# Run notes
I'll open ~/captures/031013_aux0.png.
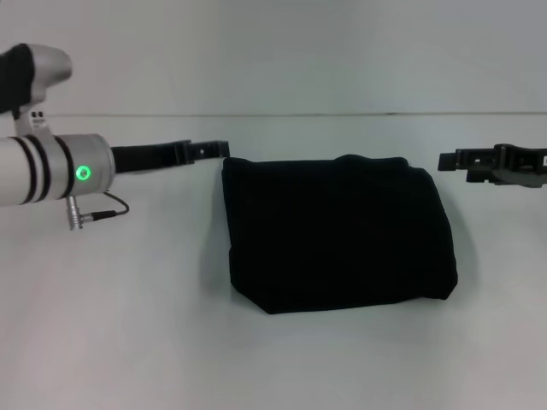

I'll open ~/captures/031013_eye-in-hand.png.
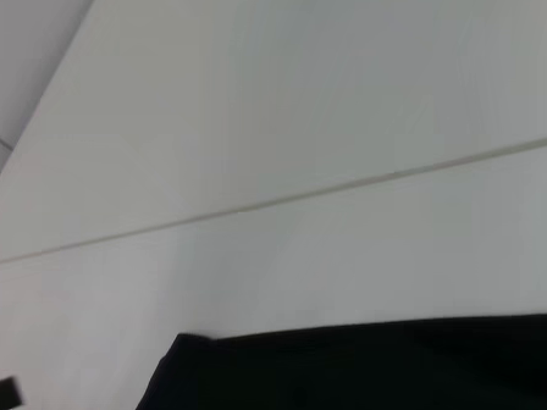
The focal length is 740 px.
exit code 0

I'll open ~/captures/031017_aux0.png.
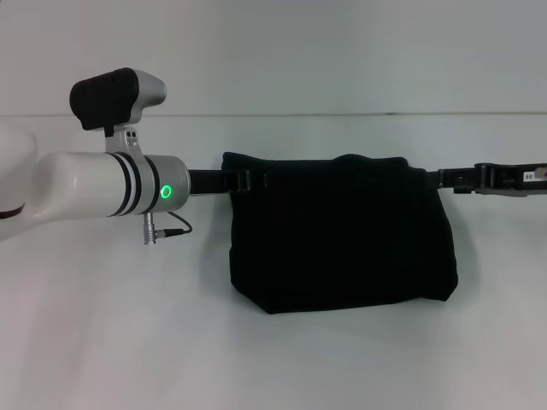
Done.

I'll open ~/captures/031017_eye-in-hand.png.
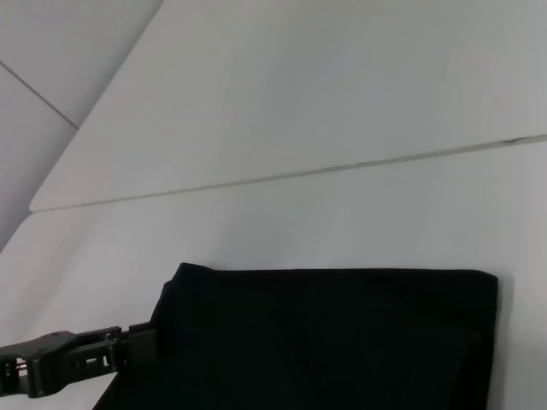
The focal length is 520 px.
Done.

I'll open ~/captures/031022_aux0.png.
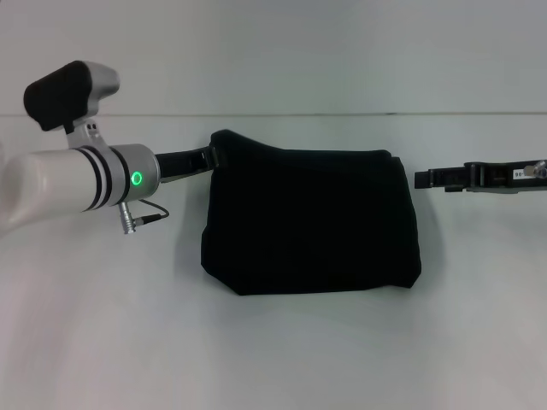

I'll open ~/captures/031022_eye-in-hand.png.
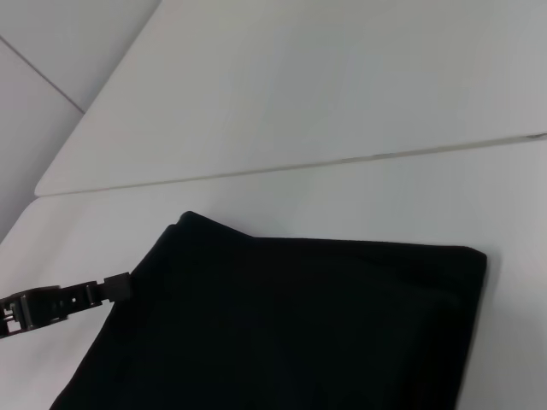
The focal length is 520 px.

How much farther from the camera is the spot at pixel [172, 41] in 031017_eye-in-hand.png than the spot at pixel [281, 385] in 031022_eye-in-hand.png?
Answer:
53.8 centimeters.
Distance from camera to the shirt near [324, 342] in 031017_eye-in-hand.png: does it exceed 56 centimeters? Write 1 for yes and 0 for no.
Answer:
0
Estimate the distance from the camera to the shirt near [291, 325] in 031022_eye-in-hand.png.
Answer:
34.5 centimeters.
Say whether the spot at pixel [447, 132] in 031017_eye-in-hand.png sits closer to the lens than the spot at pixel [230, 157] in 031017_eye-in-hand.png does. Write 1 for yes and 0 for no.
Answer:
1
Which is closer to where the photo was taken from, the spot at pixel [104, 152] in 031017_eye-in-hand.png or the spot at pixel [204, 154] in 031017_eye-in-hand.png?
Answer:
The spot at pixel [204, 154] in 031017_eye-in-hand.png.
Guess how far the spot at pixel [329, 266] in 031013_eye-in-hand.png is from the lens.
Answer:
42.2 centimeters.
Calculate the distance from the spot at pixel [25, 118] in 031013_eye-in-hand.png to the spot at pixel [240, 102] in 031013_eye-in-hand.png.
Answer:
45.3 centimeters.
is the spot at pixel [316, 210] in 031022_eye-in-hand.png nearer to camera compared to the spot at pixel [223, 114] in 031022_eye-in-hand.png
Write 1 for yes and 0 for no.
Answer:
1
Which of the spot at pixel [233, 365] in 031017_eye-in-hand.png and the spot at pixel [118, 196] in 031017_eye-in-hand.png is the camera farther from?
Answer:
The spot at pixel [118, 196] in 031017_eye-in-hand.png.
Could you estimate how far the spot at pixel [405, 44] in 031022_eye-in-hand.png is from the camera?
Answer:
47.3 centimeters.
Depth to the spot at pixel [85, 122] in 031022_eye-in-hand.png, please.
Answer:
82.6 centimeters.
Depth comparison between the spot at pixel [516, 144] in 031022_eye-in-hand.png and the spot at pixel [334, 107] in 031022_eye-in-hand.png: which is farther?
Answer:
The spot at pixel [334, 107] in 031022_eye-in-hand.png.
